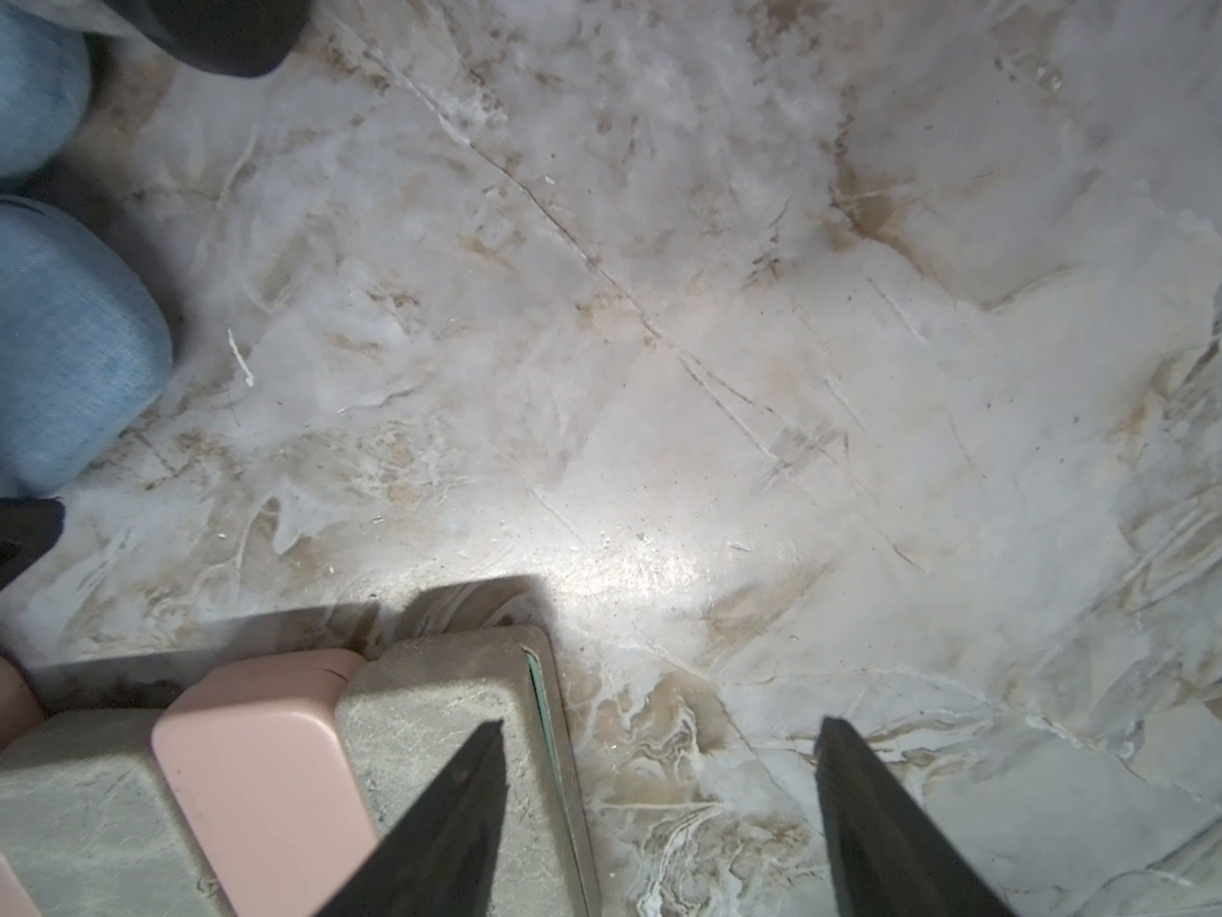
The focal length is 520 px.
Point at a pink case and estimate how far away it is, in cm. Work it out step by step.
Position in the image: (245, 740)
Edges: (173, 793), (355, 780)
Span in pixels = √((355 - 173)² + (793 - 780)²) = 182 px
Real span ≈ 6.5 cm
Depth = focal length × real span / span in pixels = 520 × 6.5 / 182 = 18.6 cm
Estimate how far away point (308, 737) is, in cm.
18.2
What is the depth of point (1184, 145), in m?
0.165
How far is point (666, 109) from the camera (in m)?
0.158
